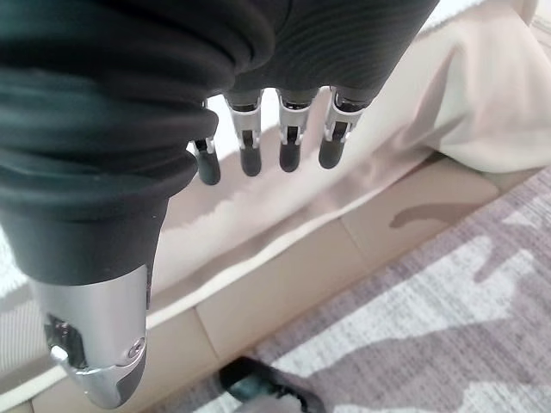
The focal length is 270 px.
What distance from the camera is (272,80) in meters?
0.090

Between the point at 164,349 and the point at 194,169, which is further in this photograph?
the point at 164,349

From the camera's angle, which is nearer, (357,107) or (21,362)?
(357,107)

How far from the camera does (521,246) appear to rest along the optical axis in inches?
22.82

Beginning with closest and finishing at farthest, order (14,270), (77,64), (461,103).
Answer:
(77,64) → (14,270) → (461,103)

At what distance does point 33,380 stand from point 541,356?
77.7 cm

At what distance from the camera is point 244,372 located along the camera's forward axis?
0.495 metres

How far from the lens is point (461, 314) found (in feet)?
1.734

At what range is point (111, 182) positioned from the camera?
5.0 cm

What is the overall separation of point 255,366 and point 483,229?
1.857ft

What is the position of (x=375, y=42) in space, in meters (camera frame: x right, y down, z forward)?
(0.030, -0.046, 0.072)

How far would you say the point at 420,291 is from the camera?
55.9cm

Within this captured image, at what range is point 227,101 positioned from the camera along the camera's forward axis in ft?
0.396

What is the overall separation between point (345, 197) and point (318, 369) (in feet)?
1.139

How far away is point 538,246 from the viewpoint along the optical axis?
22.67 inches

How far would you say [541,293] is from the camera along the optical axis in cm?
53.7

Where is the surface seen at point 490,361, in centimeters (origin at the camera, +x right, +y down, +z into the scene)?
(40.7, 25.7, 48.3)

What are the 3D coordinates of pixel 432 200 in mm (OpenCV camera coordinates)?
(226, -23, 363)

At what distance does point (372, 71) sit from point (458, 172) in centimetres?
37.1

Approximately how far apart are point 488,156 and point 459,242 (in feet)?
0.997

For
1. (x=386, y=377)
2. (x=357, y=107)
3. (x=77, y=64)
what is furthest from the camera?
(x=386, y=377)

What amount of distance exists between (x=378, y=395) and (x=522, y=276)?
0.387 meters

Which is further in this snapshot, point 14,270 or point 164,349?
point 164,349
